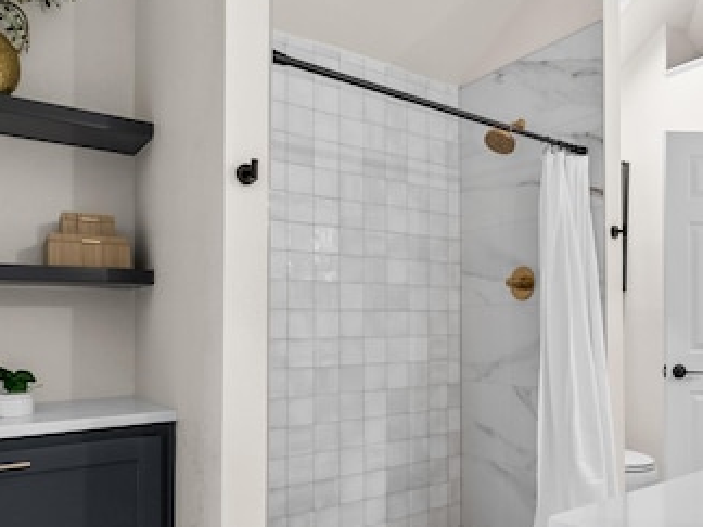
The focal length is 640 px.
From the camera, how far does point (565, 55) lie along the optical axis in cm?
262

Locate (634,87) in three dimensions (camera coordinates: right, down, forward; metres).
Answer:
(1.63, -1.01, 3.58)

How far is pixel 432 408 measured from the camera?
3.05 metres

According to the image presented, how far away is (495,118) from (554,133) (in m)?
0.41

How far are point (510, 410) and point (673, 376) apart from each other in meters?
0.84

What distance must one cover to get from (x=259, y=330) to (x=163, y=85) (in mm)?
948

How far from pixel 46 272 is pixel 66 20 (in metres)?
0.95

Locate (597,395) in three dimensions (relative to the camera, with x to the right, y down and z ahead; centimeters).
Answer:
(93, 50, 227)

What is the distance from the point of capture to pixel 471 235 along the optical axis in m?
3.09

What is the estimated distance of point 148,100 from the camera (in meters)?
2.37

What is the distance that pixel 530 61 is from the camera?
2810mm

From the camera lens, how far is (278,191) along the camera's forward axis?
2.79 meters

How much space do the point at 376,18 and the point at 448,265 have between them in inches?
44.5

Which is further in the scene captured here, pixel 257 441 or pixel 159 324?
pixel 159 324

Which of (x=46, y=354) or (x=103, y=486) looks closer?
(x=103, y=486)

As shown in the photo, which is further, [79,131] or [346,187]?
[346,187]

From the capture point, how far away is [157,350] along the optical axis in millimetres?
2182

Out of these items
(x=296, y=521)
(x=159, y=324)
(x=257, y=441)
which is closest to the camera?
(x=257, y=441)

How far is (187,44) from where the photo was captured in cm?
199

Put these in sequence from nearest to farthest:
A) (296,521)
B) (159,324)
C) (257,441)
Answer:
(257,441), (159,324), (296,521)

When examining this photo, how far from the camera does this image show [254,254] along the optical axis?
66.4 inches

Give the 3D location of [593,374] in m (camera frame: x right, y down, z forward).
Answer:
(0.91, 0.42, 2.29)

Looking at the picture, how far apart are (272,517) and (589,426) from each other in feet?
4.43
